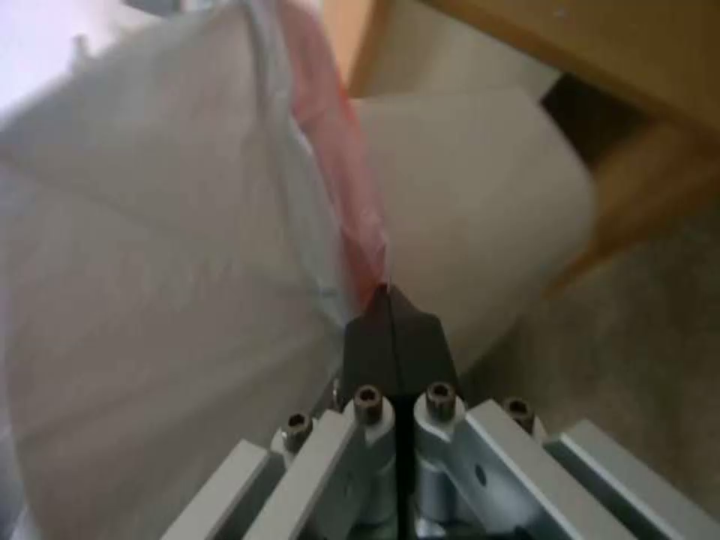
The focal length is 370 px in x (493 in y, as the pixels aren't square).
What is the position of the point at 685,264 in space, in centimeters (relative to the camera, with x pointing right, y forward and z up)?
(38.3, 42.9, 0.6)

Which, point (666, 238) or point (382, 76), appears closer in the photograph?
point (382, 76)

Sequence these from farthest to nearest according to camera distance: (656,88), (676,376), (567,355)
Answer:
(567,355)
(676,376)
(656,88)

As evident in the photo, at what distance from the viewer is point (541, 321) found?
62.9 centimetres

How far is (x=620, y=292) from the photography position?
497 mm

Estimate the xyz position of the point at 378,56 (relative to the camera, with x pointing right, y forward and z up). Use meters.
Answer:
(0.012, 0.268, 0.119)

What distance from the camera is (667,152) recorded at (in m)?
0.402

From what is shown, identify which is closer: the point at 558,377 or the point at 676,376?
the point at 676,376

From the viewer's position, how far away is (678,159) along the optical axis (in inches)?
15.37

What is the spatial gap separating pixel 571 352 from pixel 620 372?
0.260ft

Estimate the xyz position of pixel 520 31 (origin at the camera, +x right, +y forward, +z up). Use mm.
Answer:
(121, 276, 137)

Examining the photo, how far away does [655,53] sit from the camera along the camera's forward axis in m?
0.333

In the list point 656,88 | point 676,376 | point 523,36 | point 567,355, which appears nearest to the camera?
point 523,36

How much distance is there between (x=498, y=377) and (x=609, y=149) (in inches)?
14.78

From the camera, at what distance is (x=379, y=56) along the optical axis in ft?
0.884

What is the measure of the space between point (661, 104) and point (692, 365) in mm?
240

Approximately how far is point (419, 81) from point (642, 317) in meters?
0.389

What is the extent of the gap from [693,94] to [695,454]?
290 millimetres

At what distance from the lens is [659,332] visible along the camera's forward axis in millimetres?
446

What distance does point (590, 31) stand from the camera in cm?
30.5

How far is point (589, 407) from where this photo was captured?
1.722 ft

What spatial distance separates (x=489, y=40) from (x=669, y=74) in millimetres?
189

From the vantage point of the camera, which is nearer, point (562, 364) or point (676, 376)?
point (676, 376)
